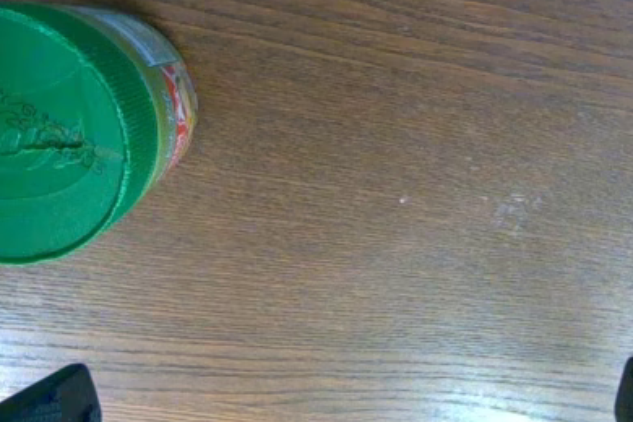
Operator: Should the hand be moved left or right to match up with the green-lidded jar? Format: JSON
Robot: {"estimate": "left"}
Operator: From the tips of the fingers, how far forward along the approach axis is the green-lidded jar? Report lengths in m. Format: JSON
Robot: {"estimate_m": 0.054}
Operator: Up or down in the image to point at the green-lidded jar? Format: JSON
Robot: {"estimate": "up"}
